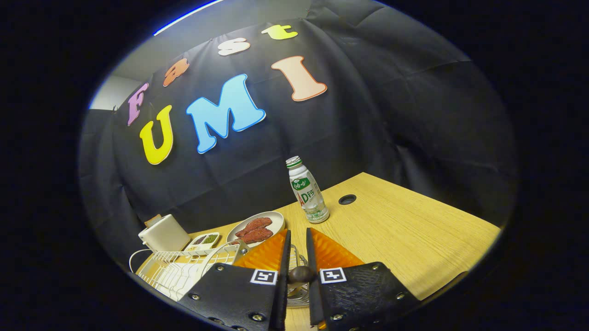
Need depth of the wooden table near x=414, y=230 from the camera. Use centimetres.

19.4

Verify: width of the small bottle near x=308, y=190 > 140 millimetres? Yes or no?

No.

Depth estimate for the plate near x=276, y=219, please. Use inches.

17.9

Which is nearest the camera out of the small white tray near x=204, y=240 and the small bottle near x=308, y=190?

small bottle

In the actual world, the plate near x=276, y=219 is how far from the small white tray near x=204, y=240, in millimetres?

317

